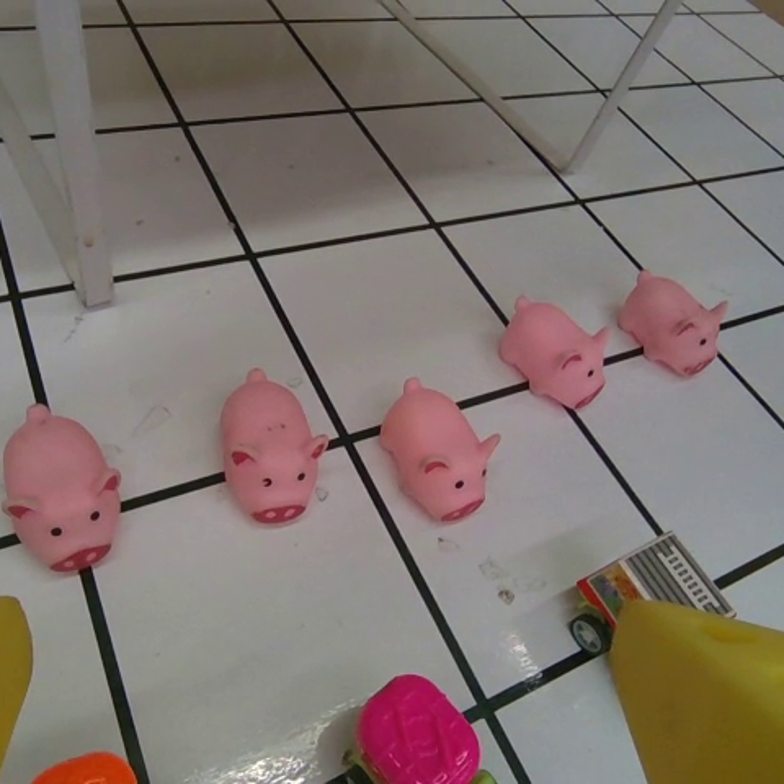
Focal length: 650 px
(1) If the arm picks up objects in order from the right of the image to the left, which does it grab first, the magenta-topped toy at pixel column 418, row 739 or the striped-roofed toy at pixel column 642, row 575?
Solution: the striped-roofed toy
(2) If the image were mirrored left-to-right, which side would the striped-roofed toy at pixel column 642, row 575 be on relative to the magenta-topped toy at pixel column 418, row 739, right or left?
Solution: left
